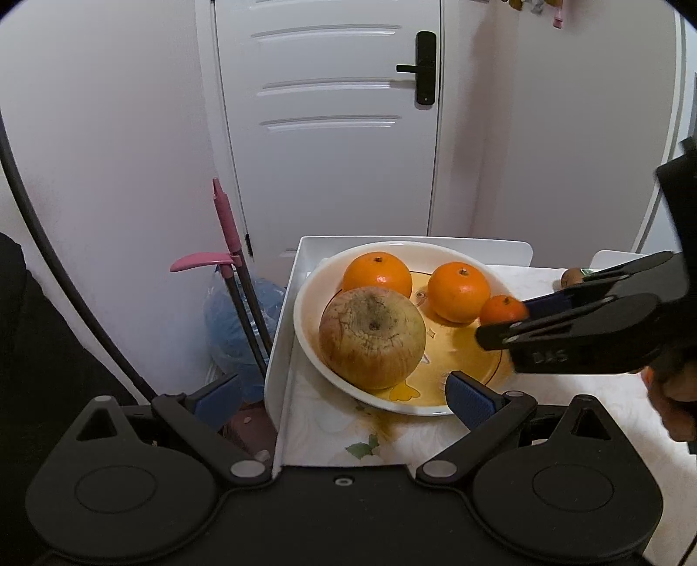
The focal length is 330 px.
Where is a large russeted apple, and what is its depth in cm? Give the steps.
Location: (371, 329)
Opposite edges: (326, 308), (417, 364)
Apparent span = sqrt((417 - 326)^2 + (364 - 308)^2) = 107 px
Physical span: about 7.0 cm
Depth = focal length * physical span / apparent span = 330 * 7.0 / 107 = 21.6 cm
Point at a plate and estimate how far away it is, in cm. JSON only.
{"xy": [451, 345], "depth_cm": 26.0}
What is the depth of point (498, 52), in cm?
72.8
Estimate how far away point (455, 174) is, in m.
1.09
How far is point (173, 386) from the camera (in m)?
0.81
